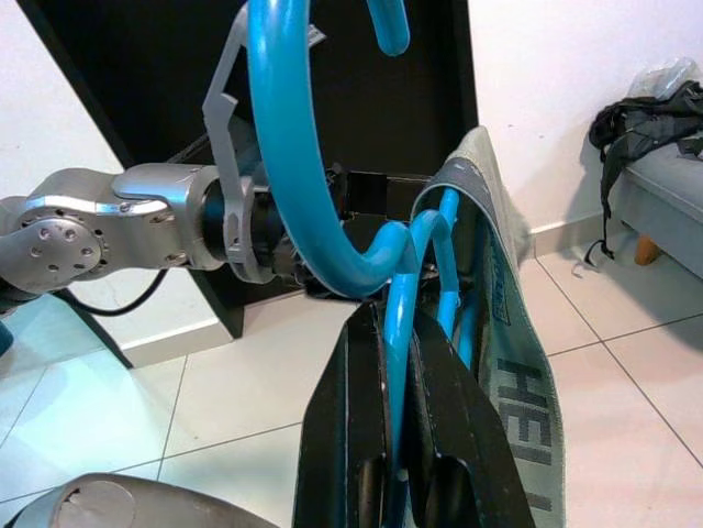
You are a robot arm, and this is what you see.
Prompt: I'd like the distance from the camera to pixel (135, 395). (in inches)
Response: 47.2 inches

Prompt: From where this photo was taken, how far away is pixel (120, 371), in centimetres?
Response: 128.6 centimetres

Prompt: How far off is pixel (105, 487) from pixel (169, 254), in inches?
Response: 6.9 inches

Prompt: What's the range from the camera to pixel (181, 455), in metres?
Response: 1.033 metres

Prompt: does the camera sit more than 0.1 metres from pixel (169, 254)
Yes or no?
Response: yes

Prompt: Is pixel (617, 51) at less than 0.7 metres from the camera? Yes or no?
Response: no

